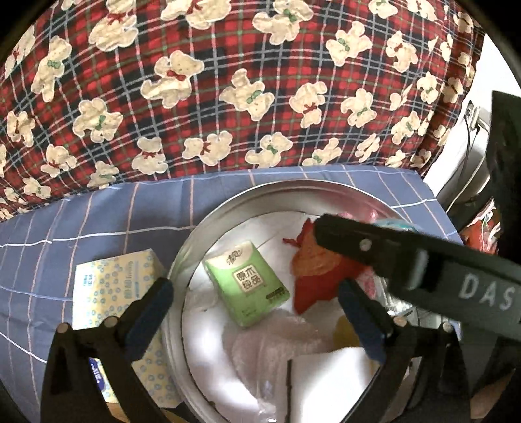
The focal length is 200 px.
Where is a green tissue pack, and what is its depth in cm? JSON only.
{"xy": [250, 288], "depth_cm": 16.1}
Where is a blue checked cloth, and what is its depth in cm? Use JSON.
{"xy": [120, 219], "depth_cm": 22.8}
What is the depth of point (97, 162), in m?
0.216
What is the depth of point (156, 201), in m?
0.256
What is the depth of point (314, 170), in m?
0.327
